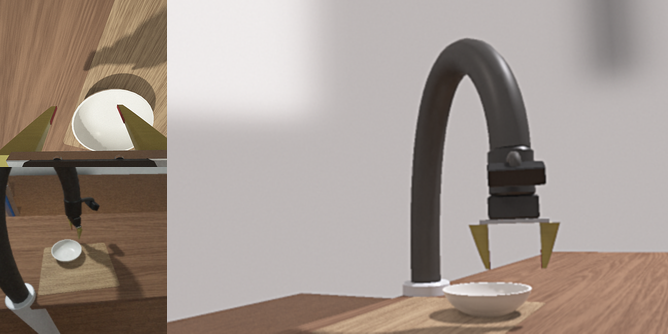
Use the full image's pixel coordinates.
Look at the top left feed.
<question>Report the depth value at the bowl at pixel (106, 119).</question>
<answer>217 mm from the camera.</answer>
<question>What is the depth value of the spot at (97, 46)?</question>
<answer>It's roughly 170 mm from the lens.</answer>
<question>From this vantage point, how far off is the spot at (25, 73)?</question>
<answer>188 mm, roughly.</answer>
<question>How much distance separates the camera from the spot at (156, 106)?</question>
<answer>It's 209 mm away.</answer>
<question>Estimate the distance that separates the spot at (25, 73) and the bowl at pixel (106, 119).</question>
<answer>Looks like 166 mm.</answer>
